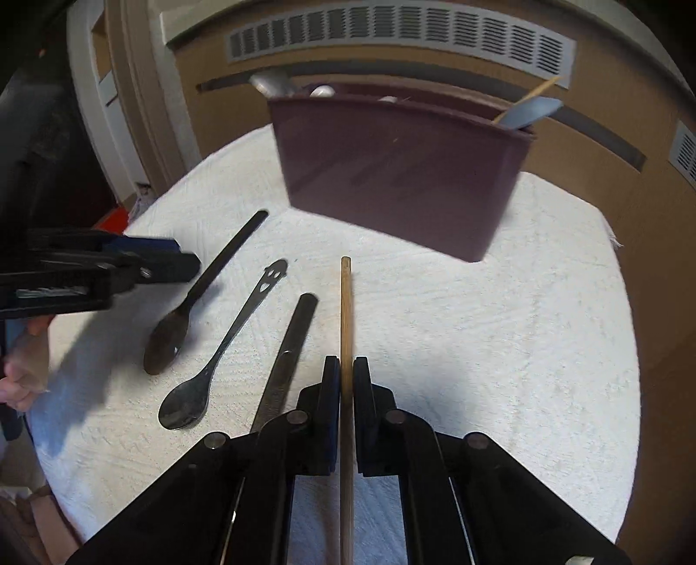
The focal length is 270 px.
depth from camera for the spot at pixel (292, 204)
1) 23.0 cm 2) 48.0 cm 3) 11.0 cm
1
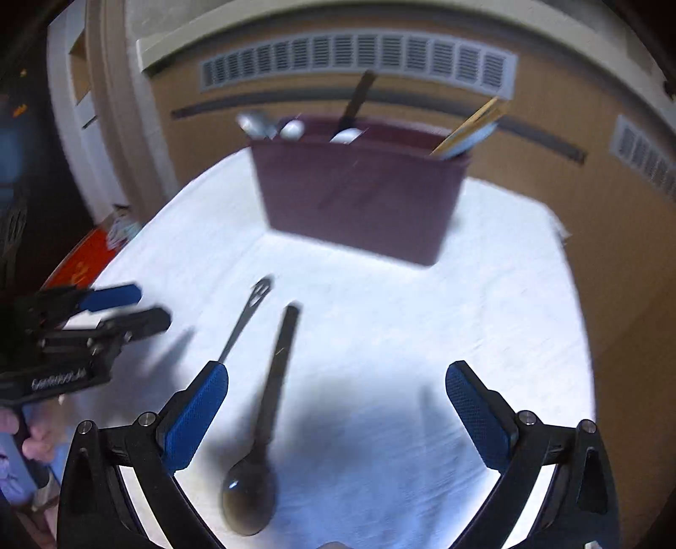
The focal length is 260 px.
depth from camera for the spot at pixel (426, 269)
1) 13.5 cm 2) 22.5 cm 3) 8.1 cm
2
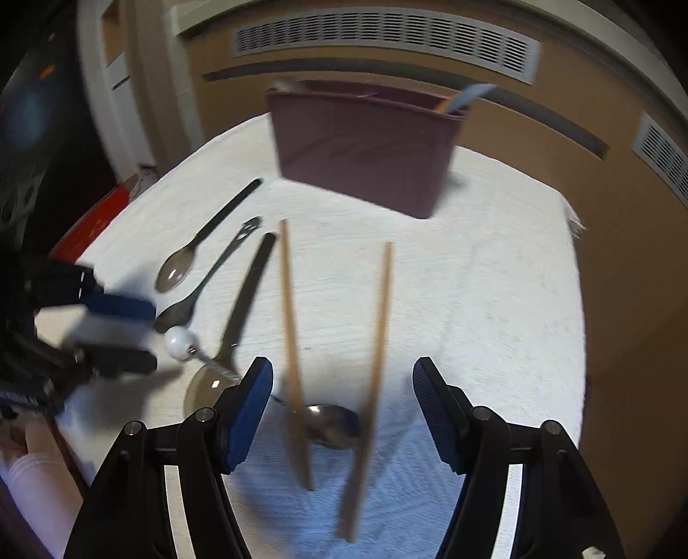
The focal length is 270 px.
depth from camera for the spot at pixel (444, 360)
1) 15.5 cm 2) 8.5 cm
1
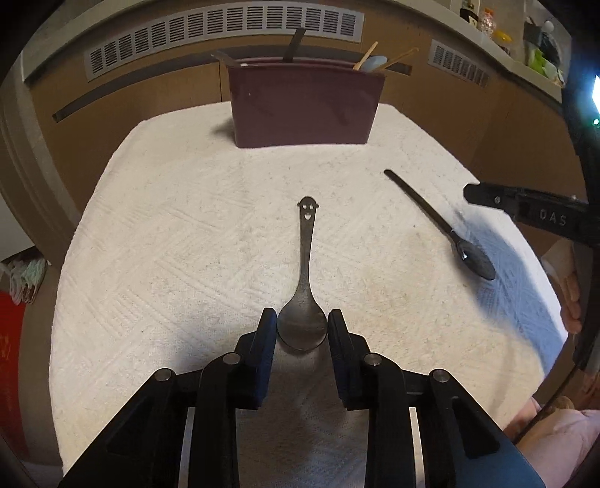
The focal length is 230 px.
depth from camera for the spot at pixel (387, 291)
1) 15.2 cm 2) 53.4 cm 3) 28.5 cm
1
